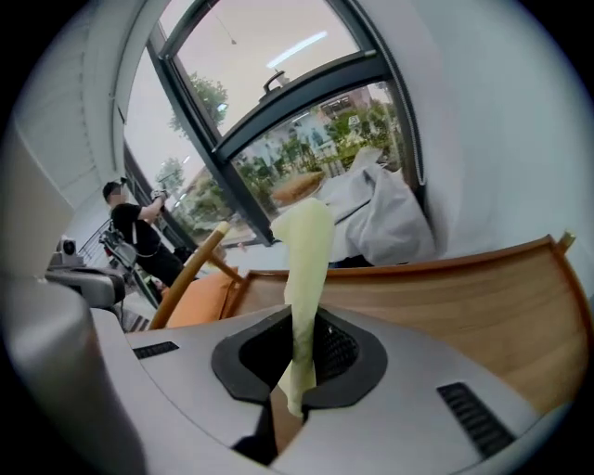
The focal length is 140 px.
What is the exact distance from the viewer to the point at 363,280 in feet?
0.660

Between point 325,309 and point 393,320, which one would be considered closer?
point 325,309

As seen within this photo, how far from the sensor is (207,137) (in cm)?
57.1

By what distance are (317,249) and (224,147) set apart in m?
0.818

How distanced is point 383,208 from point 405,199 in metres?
0.059

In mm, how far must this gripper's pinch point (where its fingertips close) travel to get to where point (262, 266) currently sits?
808

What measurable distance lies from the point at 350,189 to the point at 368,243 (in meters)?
0.249

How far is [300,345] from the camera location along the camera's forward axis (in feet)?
0.289

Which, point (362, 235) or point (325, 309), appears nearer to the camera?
point (325, 309)

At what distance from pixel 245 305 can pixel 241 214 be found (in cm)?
68.9

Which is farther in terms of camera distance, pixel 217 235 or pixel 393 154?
pixel 393 154

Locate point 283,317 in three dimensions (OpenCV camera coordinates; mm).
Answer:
(-11, 49, 77)

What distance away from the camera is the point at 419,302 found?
0.454ft

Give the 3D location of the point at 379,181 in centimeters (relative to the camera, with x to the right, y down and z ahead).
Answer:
(20.3, -14.7, 32.9)

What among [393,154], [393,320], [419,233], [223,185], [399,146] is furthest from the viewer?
[223,185]

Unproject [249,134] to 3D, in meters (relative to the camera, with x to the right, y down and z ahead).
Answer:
(-0.241, -0.462, 0.530)

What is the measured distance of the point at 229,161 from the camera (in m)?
0.719

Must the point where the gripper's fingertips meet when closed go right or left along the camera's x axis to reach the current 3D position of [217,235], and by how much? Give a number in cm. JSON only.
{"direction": "left", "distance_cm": 18.5}

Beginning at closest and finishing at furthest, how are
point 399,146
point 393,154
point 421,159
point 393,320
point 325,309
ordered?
1. point 325,309
2. point 393,320
3. point 421,159
4. point 399,146
5. point 393,154

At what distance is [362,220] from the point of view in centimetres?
40.4

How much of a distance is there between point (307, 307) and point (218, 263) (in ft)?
0.907

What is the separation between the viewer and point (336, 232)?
1.515ft

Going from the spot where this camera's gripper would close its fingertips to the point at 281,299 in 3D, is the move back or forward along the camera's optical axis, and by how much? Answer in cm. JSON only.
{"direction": "forward", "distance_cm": 14.1}

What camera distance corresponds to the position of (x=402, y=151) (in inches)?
18.34

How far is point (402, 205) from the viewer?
11.82 inches

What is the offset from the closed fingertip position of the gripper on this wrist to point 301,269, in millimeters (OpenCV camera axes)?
(6, -32, -17)

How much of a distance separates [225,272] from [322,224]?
0.293 m
